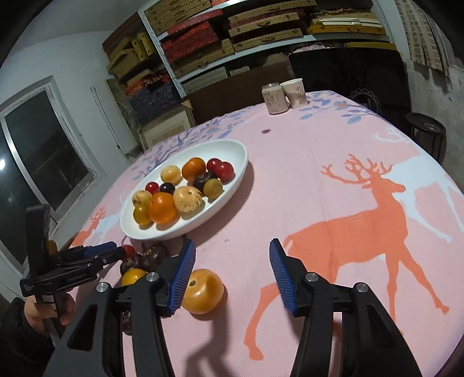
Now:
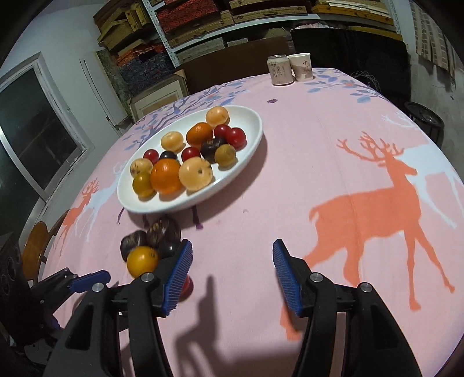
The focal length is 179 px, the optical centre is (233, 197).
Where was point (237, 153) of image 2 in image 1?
[224, 186]
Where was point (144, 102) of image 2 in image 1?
[153, 132]
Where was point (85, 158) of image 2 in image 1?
[96, 184]
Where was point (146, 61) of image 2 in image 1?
[154, 91]
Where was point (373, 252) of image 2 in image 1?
[348, 277]
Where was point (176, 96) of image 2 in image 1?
[183, 126]
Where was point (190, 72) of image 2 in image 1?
[196, 103]
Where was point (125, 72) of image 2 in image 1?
[134, 101]
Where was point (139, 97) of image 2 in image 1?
[149, 127]
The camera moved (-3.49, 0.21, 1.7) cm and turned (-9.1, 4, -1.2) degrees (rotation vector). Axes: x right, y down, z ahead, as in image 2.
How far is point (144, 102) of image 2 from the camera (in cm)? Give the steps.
Match in image 1: (153, 132)
Lens distortion: too large to triangulate
Depth ≈ 131.1 cm
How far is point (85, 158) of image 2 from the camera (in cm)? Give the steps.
Match in image 1: (96, 184)
Lens distortion: too large to triangulate
Depth ≈ 106.0 cm
